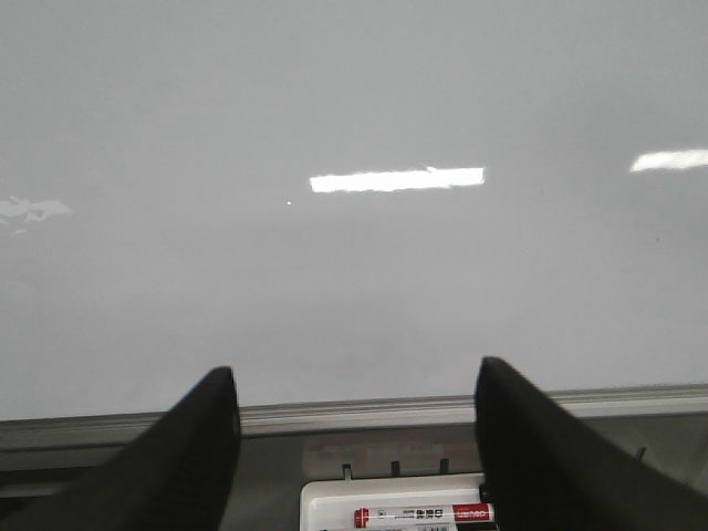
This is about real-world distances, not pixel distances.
straight-line distance the spot at pixel [200, 165] to the spot at pixel [691, 132]: 296 millimeters.
camera-to-spot at pixel [680, 261] distance: 336 millimeters.
measured depth of the spot at pixel [652, 270]: 336 millimeters.
the spot at pixel [691, 132] depth value: 327 millimeters.
